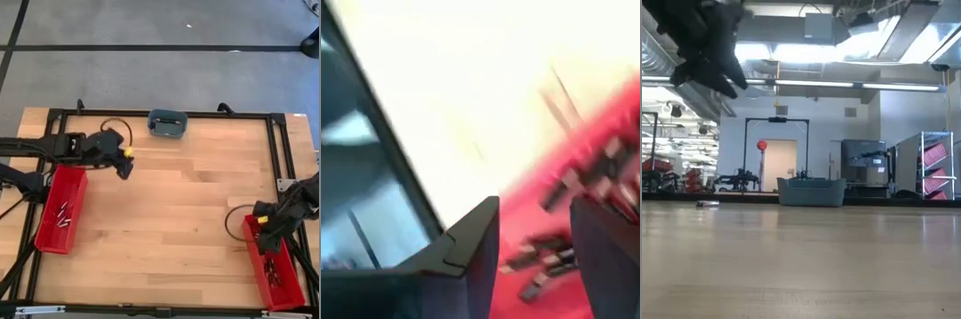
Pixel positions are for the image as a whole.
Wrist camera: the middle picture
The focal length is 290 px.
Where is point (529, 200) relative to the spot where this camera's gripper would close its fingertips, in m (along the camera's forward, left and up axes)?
(0.128, -0.018, -0.015)

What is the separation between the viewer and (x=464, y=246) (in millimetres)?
66

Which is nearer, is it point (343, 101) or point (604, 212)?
point (604, 212)

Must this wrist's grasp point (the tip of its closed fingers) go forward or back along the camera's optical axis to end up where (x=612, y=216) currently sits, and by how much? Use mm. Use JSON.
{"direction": "back", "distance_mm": 27}

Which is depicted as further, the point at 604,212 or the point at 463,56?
the point at 463,56

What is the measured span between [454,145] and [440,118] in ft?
0.094

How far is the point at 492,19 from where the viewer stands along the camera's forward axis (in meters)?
0.219

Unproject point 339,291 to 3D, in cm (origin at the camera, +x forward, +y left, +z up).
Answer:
(3.7, 1.7, -1.6)

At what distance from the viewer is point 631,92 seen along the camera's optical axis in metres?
0.175

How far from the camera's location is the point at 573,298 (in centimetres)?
23.1

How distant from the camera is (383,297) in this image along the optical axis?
0.037 m

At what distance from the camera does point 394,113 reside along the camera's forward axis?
0.306 meters

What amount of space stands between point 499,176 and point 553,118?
7.1cm

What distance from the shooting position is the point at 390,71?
11.59 inches

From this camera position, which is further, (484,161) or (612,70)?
(484,161)

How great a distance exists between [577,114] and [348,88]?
0.836 ft

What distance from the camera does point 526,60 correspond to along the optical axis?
0.211 m

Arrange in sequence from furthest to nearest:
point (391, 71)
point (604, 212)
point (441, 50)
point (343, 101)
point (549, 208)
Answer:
point (343, 101) → point (391, 71) → point (441, 50) → point (549, 208) → point (604, 212)

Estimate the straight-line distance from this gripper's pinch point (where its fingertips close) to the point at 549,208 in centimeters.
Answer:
12.5

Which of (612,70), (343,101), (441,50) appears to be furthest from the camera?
(343,101)

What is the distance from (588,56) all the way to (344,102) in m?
0.275

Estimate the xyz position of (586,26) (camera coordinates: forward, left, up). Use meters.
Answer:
(0.182, -0.070, 0.088)

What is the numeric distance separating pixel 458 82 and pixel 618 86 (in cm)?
13.2

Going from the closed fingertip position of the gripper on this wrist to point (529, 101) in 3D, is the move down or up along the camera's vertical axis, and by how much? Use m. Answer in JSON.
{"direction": "up", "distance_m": 0.063}

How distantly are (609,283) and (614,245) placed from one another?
1.2 centimetres

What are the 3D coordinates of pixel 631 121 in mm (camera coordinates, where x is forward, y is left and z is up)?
(178, -98, 25)

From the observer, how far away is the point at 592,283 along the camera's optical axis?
8.5 cm
